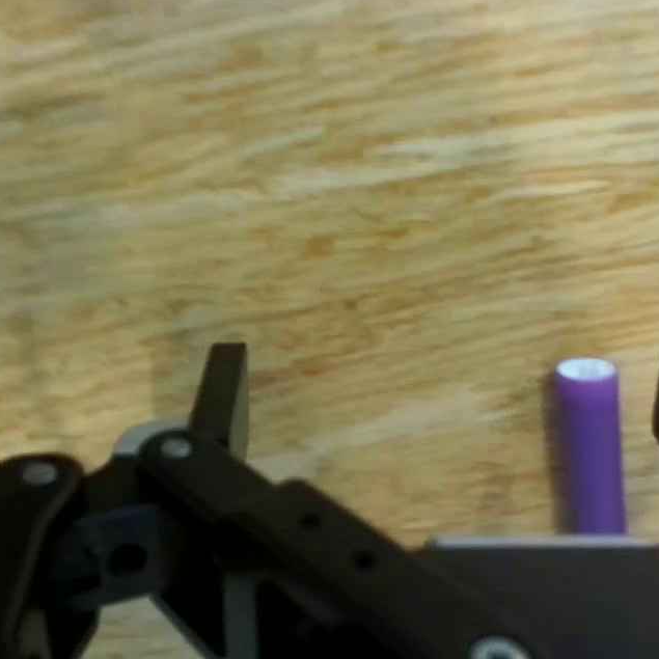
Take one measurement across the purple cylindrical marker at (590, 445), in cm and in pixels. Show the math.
Actual span: about 1.8 cm
Edges: (561, 448), (620, 444)
Span in pixels = sqrt((620 - 561)^2 + (448 - 444)^2) = 59 px
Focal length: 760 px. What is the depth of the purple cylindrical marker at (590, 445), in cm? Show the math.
Depth = focal length * actual span / span in pixels = 760 * 1.8 / 59 = 23.2 cm
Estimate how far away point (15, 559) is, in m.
0.09
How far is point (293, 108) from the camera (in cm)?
22.2
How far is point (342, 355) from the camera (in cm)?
24.3
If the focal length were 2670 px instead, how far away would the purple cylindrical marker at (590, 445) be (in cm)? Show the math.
Depth = focal length * actual span / span in pixels = 2670 * 1.8 / 59 = 81.5 cm
